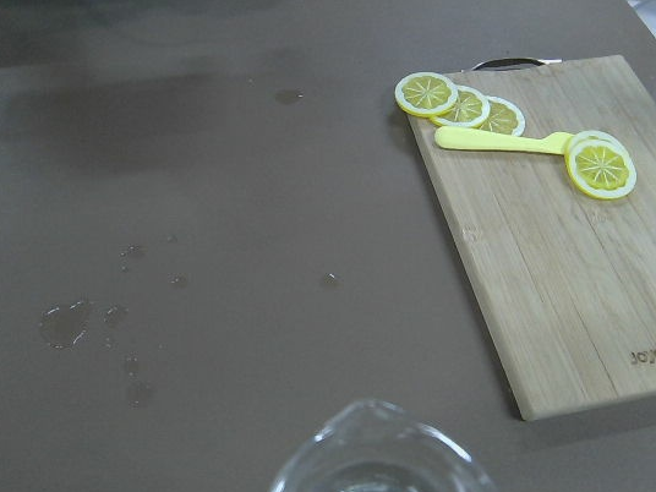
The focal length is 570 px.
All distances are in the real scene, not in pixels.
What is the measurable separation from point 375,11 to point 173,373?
1.468 ft

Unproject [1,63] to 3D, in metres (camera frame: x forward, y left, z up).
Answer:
(0.551, 0.322, 0.181)

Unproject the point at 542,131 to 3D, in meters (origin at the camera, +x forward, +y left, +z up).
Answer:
(0.514, -0.196, 0.104)

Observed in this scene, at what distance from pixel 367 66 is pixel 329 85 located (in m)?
0.049

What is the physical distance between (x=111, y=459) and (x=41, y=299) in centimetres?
13.5

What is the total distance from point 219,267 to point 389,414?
0.169m

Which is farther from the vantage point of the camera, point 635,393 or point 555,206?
point 555,206

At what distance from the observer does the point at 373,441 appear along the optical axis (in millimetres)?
373

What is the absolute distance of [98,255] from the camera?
1.452 ft

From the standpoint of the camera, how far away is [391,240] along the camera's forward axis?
0.464 m

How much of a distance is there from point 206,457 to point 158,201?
0.212 meters

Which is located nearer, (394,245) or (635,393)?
(635,393)

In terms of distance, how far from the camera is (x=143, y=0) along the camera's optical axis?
2.015ft

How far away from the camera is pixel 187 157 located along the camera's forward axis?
0.500 m

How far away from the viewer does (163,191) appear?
0.478 m

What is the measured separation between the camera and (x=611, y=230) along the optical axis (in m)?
0.458

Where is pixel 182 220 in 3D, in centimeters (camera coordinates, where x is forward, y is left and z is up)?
(46.3, 11.9, 2.1)

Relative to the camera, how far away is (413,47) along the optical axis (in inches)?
23.42

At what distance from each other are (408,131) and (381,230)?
0.385ft

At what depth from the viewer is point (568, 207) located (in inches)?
18.47

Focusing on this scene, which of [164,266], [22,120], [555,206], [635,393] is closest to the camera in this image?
[635,393]

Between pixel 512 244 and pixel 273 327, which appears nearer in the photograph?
pixel 273 327

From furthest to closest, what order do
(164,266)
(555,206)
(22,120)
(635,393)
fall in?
(22,120), (555,206), (164,266), (635,393)
